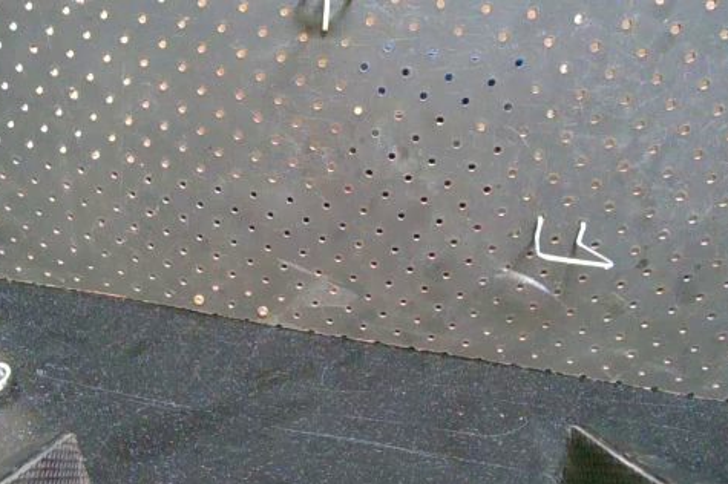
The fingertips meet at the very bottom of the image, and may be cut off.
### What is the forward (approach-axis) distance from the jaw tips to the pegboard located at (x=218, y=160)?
26.7 centimetres

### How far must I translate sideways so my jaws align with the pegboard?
Left by 8.2 centimetres

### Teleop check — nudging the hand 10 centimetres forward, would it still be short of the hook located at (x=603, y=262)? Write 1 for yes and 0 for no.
1

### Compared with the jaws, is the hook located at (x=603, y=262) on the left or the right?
Right

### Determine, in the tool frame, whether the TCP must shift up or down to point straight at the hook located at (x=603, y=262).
Down

